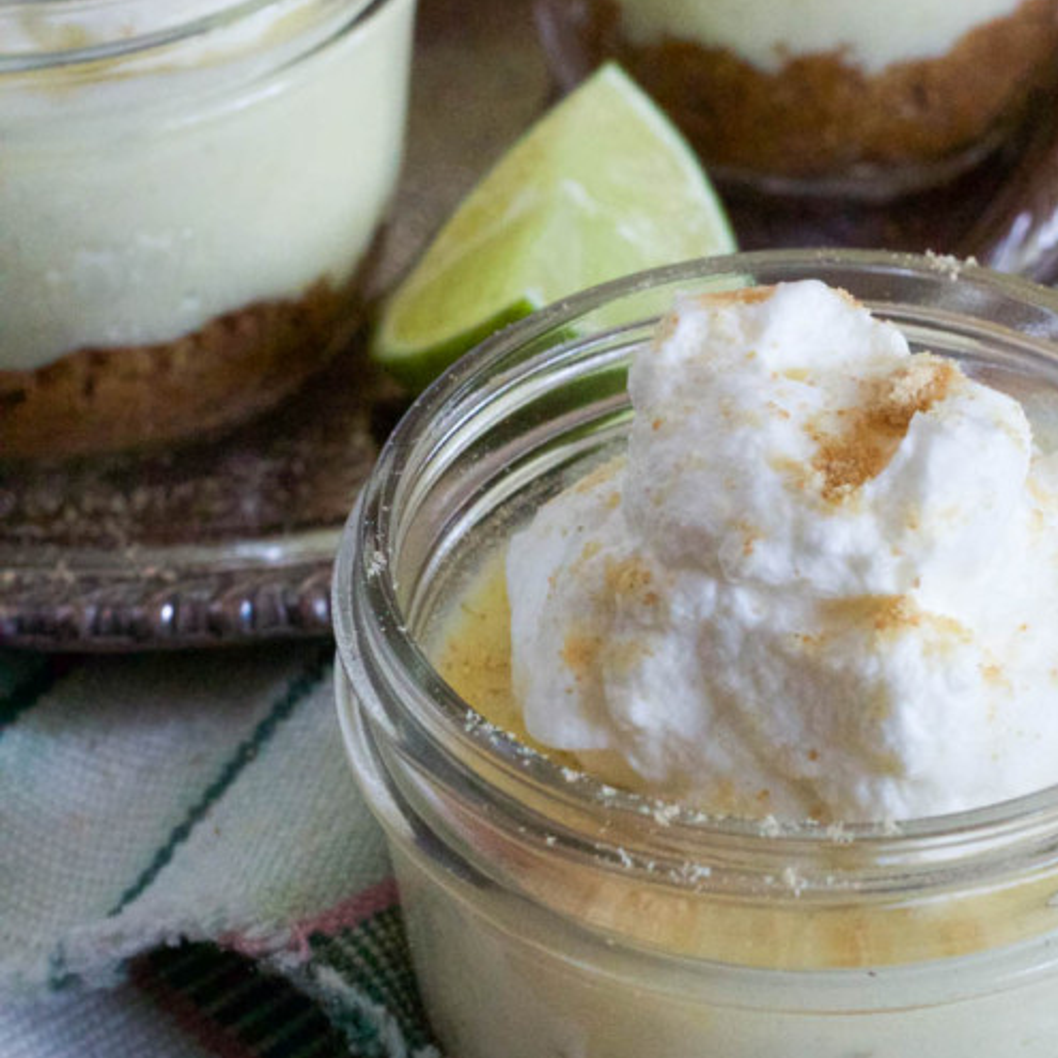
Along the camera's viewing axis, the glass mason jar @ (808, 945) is 11.3 inches out.
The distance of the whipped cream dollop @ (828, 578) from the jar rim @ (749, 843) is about 0.9 inches.
